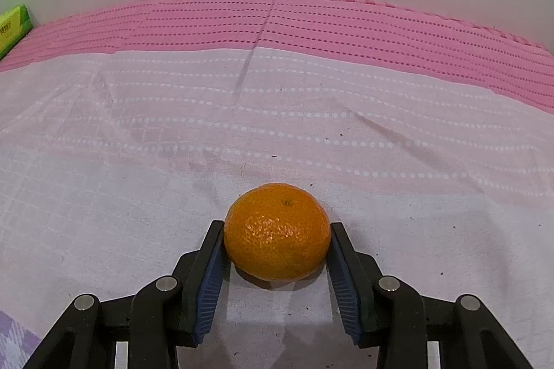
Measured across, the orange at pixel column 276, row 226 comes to 3.9 centimetres.
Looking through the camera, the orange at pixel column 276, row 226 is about 9.5 centimetres away.
